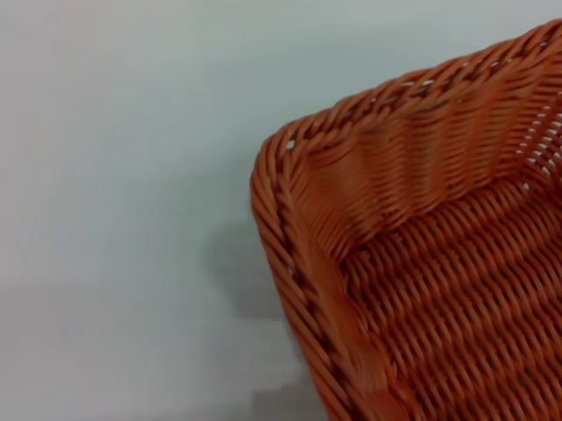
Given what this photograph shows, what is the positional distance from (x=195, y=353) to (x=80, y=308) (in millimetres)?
72

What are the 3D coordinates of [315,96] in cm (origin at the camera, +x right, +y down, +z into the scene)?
(2.7, -7.9, 36.3)

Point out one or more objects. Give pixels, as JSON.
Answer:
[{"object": "orange basket", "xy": [413, 264]}]

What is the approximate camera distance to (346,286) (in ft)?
1.054

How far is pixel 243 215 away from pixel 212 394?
0.108m

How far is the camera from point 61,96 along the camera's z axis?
360 millimetres

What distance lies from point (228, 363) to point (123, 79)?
0.203m

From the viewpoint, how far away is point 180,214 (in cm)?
33.5

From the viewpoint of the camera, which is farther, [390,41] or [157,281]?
[390,41]

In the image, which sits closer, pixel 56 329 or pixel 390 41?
pixel 56 329

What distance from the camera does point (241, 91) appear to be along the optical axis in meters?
0.364

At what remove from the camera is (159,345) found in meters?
0.307

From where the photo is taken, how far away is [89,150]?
34.7 centimetres

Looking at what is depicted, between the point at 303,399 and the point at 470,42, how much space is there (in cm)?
27.3

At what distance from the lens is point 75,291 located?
0.315 m

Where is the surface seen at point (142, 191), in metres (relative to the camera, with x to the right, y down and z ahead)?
(-0.084, -0.014, 0.339)

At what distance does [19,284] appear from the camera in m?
0.314
